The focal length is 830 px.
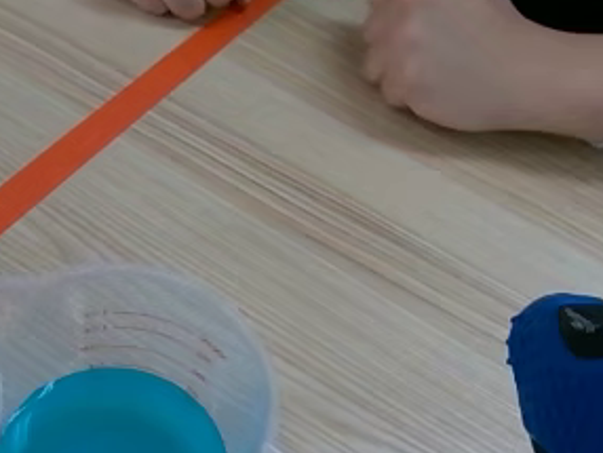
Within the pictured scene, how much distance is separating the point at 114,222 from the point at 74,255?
0.027 metres

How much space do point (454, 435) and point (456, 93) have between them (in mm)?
173

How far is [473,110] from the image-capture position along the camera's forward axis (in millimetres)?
433

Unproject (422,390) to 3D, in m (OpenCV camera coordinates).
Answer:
(0.052, 0.072, 0.359)

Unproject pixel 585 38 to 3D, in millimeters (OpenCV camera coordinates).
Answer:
(146, -96, 445)

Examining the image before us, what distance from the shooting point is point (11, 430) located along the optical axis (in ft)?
0.886

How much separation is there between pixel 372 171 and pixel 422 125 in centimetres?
5.2

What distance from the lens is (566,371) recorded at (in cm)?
10.2

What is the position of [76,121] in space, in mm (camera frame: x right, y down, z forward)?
(-115, -53, 421)

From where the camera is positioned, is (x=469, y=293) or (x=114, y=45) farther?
(x=114, y=45)

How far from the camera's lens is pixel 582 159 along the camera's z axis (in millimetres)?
487

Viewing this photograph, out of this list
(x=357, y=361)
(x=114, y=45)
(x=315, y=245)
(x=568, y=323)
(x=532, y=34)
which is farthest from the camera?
(x=114, y=45)

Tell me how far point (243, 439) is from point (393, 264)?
159mm

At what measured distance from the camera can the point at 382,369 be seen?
1.187ft

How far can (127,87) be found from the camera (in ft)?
1.457

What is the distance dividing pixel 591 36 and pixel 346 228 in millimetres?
165

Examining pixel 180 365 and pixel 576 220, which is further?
pixel 576 220

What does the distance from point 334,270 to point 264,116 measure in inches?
4.15

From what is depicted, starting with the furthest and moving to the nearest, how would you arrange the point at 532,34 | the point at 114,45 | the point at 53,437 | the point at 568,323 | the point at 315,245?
1. the point at 114,45
2. the point at 532,34
3. the point at 315,245
4. the point at 53,437
5. the point at 568,323

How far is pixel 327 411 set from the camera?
34.2cm

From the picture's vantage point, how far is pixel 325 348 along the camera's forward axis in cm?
36.2

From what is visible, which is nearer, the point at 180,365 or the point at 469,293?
the point at 180,365

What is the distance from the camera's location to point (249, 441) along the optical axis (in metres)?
0.259
